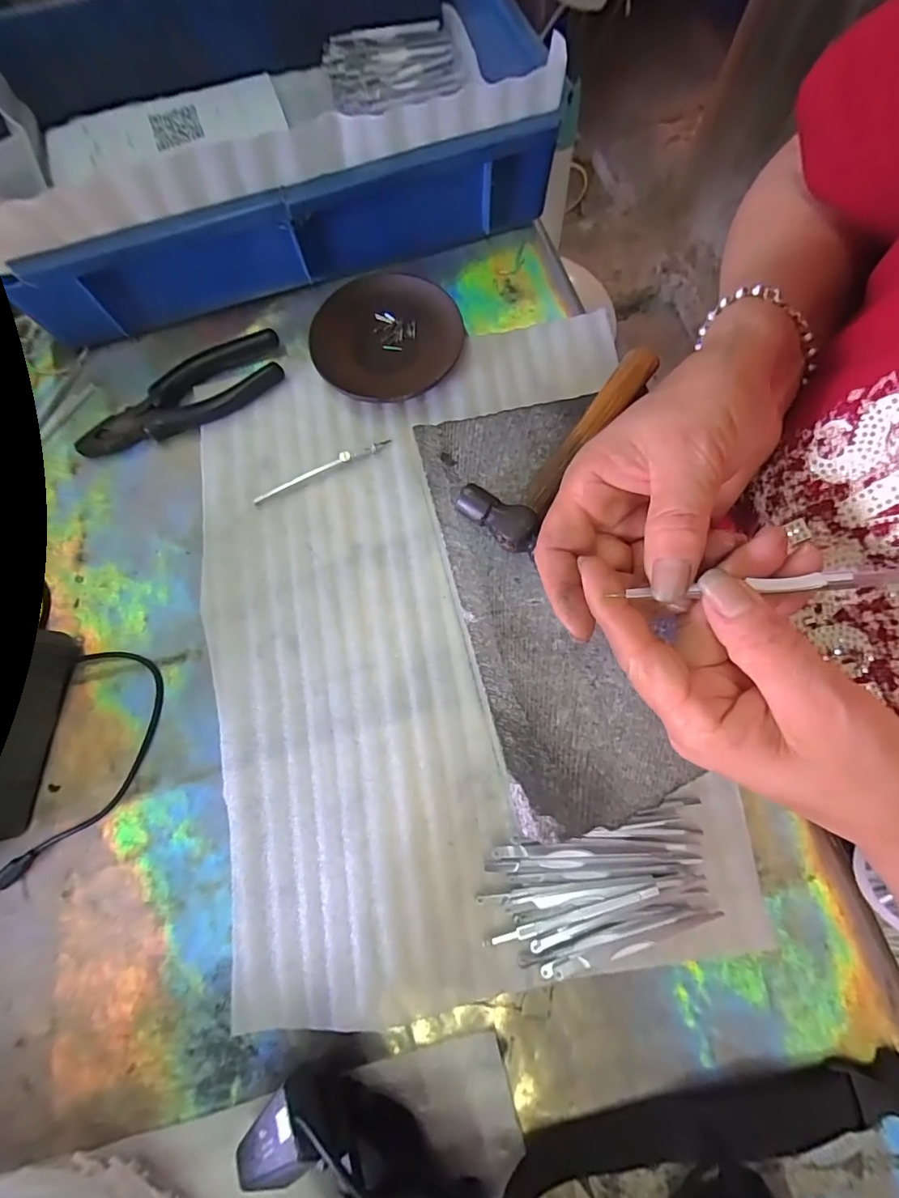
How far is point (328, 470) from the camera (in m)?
0.352
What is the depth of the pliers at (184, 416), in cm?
36.4
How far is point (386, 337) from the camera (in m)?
0.362
